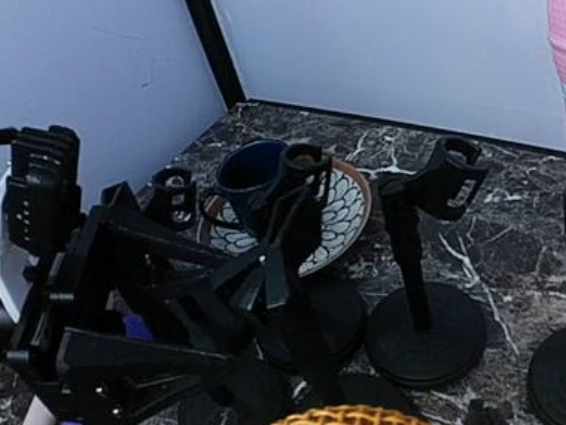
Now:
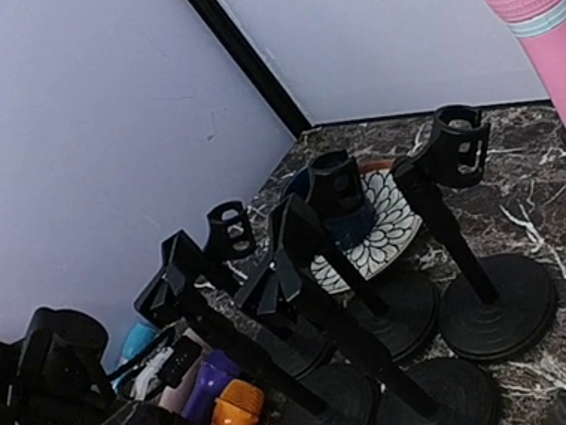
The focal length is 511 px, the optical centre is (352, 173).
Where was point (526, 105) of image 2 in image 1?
[477, 139]
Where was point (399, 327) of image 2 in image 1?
[323, 334]
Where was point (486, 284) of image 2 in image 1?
[424, 311]
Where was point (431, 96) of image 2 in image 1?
[382, 103]
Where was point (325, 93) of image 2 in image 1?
[275, 71]
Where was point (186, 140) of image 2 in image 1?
[121, 82]
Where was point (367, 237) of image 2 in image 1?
hidden
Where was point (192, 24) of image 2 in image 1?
out of view
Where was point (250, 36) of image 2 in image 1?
out of view
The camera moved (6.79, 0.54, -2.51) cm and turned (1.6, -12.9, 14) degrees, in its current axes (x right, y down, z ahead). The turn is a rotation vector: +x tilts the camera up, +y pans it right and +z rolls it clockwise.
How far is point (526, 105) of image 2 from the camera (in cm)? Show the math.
Match in image 1: (477, 139)
Lens distortion: too large to triangulate
Depth by eye ≈ 66.0 cm
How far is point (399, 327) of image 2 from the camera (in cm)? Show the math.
Match in image 1: (323, 334)
Lens distortion: small
Corrected for the turn = (323, 334) rotated by (-1.6, 12.9, -14) degrees = (481, 341)
Disparity in x = 481 − 399 = 82 px
Pixels from centre = 481 − 352 = 129 px
Depth = (focal length × move right − pixels from centre × move ahead) / disparity = (511 × 6.79 − 129 × (-2.51)) / 82 = (3469.69 − (-323.79)) / 82 = 3793.48 / 82 = 46.3 cm
